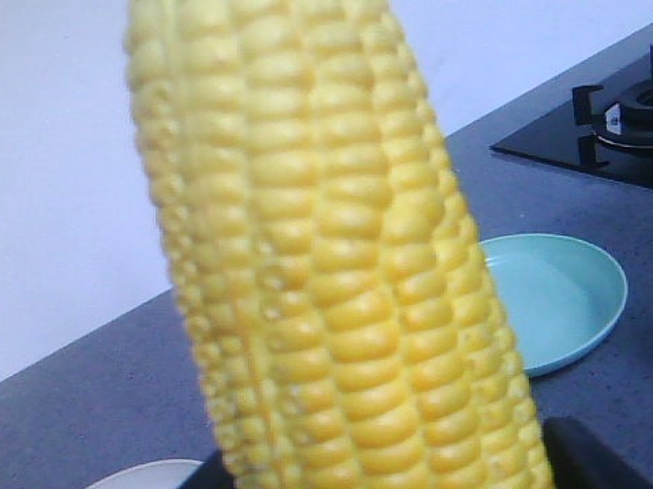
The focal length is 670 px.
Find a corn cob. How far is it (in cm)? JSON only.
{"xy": [366, 384], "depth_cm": 8.2}
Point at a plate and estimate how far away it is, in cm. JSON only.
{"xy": [562, 289], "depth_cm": 61.2}
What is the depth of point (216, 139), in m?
0.081
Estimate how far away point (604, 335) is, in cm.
53.2
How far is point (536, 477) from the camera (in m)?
0.097
